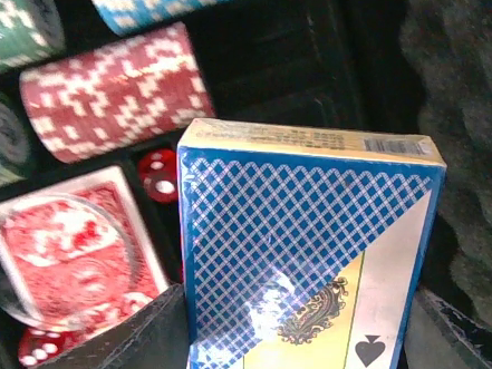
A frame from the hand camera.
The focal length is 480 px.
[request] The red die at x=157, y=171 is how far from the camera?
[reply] I'd say 22 centimetres.
